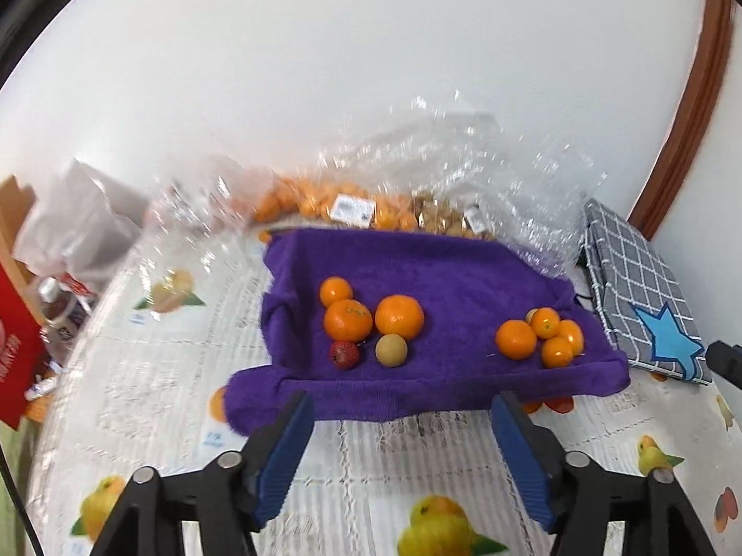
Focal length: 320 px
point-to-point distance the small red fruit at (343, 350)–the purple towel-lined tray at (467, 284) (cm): 18.2
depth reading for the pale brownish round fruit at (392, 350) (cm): 25.8
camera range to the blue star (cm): 34.3
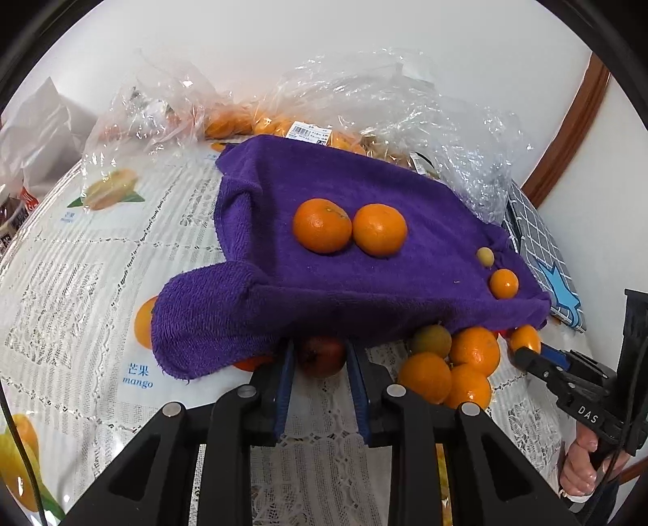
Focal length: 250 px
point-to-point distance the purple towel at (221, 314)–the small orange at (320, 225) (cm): 9.0
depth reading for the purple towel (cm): 9.4
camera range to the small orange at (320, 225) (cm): 15.8
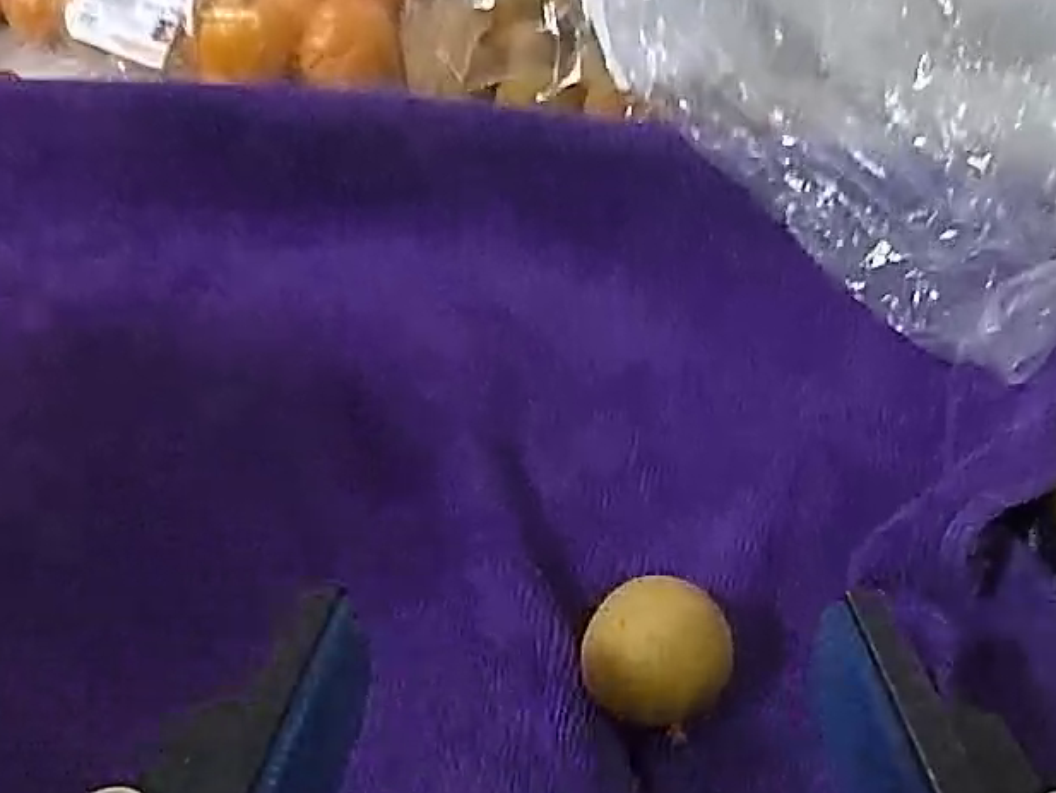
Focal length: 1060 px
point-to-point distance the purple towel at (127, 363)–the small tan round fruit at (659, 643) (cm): 14.0
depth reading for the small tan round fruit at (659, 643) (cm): 15.8
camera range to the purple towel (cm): 22.4
